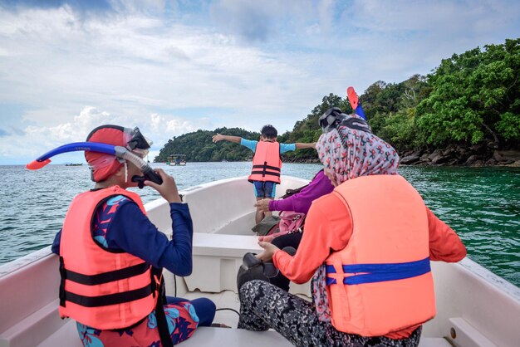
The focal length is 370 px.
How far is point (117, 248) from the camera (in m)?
1.22
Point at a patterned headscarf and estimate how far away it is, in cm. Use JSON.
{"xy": [343, 168], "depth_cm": 129.2}
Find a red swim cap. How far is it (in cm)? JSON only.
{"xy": [104, 159], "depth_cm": 134.4}
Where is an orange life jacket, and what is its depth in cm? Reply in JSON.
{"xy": [382, 260], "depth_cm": 112.7}
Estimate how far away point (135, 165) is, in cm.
139.7
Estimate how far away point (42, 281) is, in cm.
162.4
